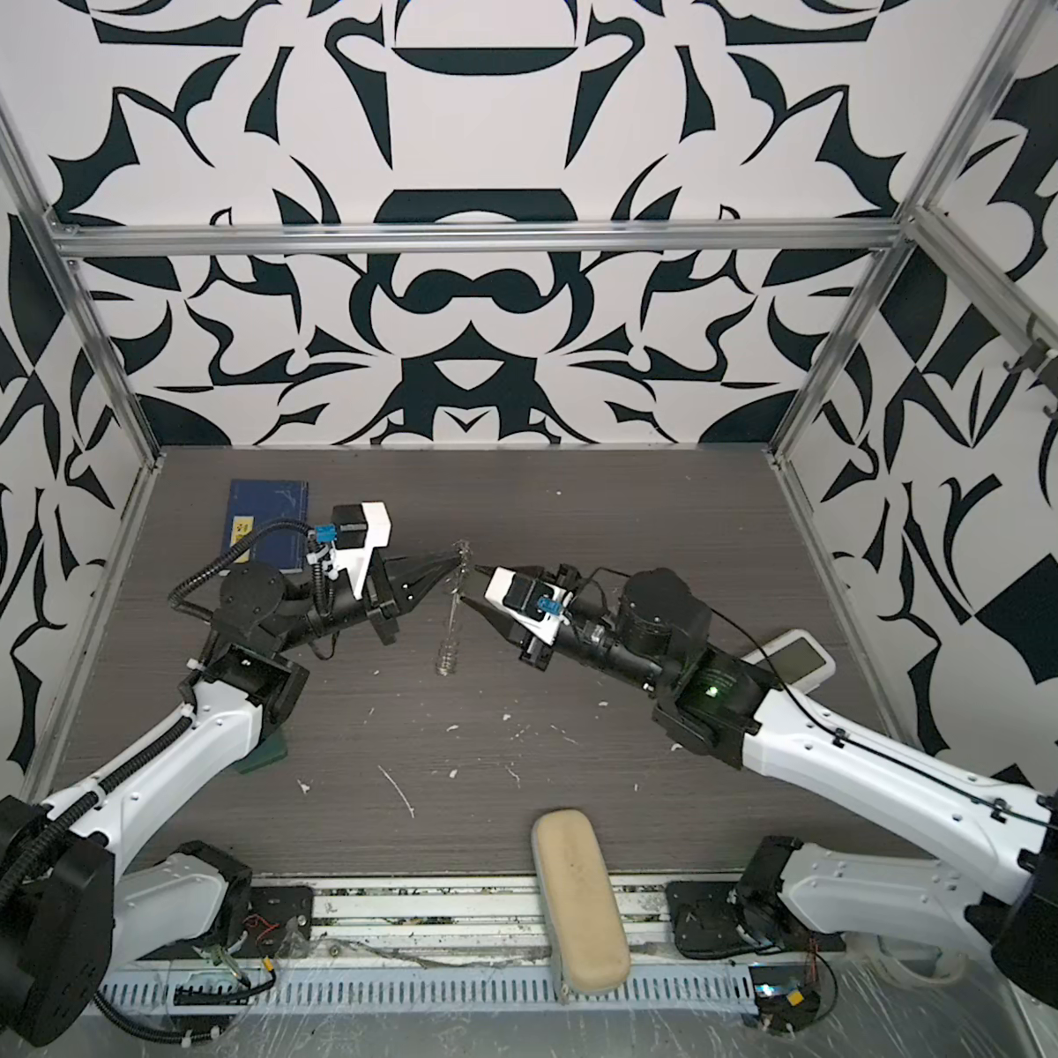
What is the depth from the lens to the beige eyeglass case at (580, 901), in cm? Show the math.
Actual span ≈ 8.1 cm
Edge pixels: (544, 908), (615, 894)
Apparent span = √((615 − 544)² + (908 − 894)²) = 72 px
Focal length ≈ 670 px
Distance = focal length × actual span ÷ apparent span = 670 × 8.1 ÷ 72 = 75.4 cm
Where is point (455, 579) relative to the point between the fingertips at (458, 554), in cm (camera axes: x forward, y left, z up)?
0.3, 0.3, -2.6
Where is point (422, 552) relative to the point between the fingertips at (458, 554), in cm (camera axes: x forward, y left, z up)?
-1.4, 3.5, 0.2
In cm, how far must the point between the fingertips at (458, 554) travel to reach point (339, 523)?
14.6
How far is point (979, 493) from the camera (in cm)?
82.7
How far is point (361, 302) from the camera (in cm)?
105.0
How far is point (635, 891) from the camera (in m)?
0.784
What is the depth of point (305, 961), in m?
0.729
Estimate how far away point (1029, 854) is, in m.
0.416
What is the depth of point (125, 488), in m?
1.232
